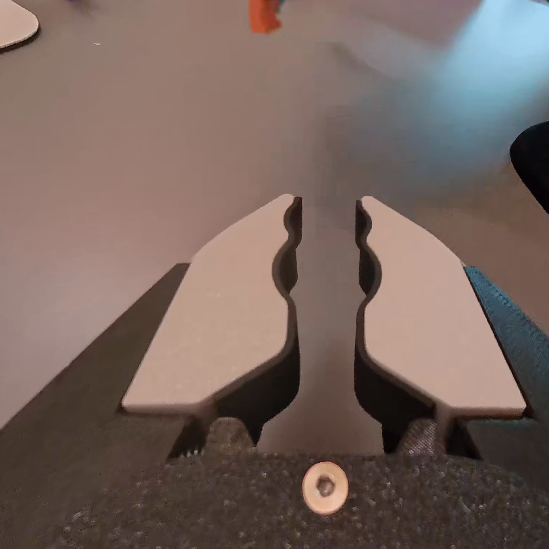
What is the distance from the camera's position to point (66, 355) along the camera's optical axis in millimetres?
181

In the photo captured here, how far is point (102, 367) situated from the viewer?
7.6 cm

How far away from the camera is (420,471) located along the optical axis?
52 millimetres

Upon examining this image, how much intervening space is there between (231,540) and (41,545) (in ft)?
0.071

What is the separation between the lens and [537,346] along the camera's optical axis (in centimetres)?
6.9

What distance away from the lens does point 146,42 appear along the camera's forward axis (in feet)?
0.979

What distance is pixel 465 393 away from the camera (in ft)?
0.209

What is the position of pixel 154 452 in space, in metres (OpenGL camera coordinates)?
(-0.016, -0.025, -0.063)

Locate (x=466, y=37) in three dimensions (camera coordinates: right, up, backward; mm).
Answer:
(207, 257, -348)

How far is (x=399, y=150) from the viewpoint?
255 mm

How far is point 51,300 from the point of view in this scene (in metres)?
0.193

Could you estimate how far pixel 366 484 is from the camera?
0.052 m

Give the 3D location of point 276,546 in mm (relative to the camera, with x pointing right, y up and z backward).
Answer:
(1, -31, -49)
